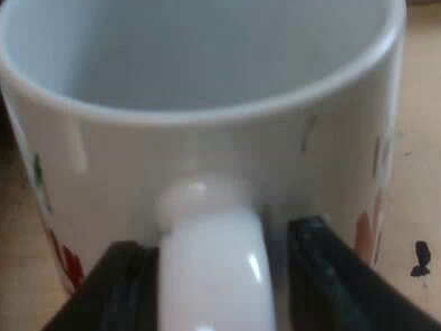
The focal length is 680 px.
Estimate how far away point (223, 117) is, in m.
0.104
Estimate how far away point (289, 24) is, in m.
0.169
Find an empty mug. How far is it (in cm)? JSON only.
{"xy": [197, 60], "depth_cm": 18.3}
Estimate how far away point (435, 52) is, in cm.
27.7
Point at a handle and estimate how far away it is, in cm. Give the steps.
Position in the image: (214, 294)
Opposite edges: (158, 279), (270, 279)
Apparent span = 270 - 158 = 112 px
Physical span ~ 1.5 cm
Distance = focal length * physical span / apparent span = 680 * 1.5 / 112 = 9.1 cm
